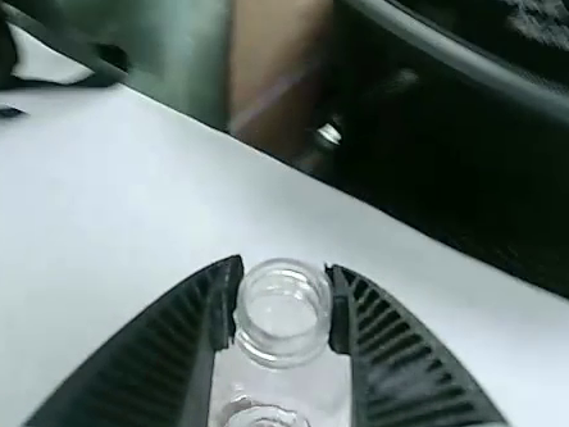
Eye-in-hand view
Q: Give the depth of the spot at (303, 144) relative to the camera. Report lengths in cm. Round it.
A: 177 cm
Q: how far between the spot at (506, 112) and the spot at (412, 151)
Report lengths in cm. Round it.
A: 17 cm
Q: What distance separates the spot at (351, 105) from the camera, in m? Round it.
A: 0.69 m
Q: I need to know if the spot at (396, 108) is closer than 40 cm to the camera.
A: No
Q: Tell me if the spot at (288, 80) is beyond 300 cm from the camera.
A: No
